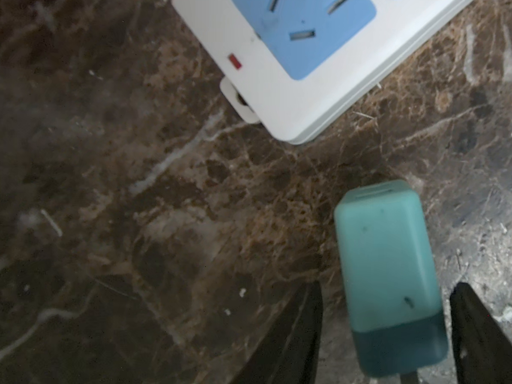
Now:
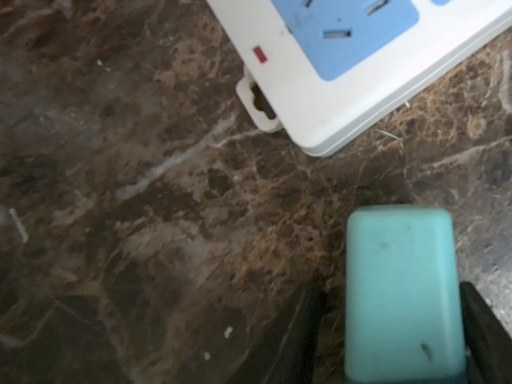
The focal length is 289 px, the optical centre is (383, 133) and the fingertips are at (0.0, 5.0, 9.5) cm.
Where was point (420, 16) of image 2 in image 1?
[377, 10]
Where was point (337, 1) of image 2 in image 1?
[299, 3]
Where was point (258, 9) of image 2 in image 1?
[227, 18]
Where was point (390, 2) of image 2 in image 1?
out of view
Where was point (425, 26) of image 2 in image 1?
[382, 19]
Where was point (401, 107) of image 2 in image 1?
[373, 89]
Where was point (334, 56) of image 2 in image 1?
[301, 56]
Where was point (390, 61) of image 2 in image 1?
[353, 56]
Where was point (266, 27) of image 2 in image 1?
[236, 35]
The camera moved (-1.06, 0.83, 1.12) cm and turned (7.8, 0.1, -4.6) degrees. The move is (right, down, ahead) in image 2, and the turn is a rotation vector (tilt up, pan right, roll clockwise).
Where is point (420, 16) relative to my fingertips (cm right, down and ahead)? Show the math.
Match in image 1: (377, 10)
Lens distortion: small
With the camera's turn undone = (377, 10) rotated by (-7.8, -0.1, 4.6) degrees = (385, 54)
Parallax in y = 54 - 16 = 38 px
Pixels from centre = 54 - 133 = -79 px
Depth = (focal length * move down - pixels from centre * move ahead) / parallax = (289 * 0.83 - (-79) * 1.12) / 38 = (239.87 - (-88.48)) / 38 = 328.35 / 38 = 8.6 cm
Right of the camera ~ 1.1 cm
Down from the camera ~ -3.3 cm
Offset = (right, down, depth) - fingertips = (1.1, -3.3, 8.6) - (0.0, 5.0, 9.5) = (1.1, -8.3, -0.9) cm
Is that point where the fingertips would close? no
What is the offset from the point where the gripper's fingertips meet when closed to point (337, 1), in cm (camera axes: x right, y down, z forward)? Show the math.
Match in image 1: (299, 3)
Lens distortion: small
With the camera's turn undone = (299, 3) rotated by (-7.8, -0.1, 4.6) degrees = (311, 42)
Parallax in y = 42 - 1 = 41 px
Pixels from centre = 42 - 133 = -91 px
Depth = (focal length * move down - pixels from centre * move ahead) / parallax = (289 * 0.83 - (-91) * 1.12) / 41 = (239.87 - (-101.92)) / 41 = 341.79 / 41 = 8.3 cm
Right of the camera ~ -1.3 cm
Down from the camera ~ -3.6 cm
Offset = (right, down, depth) - fingertips = (-1.3, -3.6, 8.3) - (0.0, 5.0, 9.5) = (-1.3, -8.6, -1.2) cm
Is that point where the fingertips would close? no
